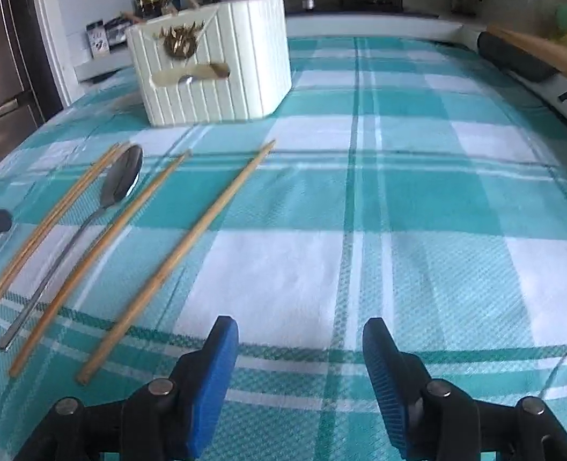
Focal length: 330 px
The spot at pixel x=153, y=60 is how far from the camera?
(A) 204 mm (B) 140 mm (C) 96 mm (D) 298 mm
D
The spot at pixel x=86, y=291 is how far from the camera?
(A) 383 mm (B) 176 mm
B
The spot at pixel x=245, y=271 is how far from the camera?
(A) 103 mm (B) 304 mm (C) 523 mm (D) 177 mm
D
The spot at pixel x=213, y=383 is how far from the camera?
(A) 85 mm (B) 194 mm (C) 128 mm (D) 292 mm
A
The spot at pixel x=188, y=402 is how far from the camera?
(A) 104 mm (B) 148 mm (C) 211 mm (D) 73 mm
D
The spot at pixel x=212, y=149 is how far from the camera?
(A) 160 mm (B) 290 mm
B
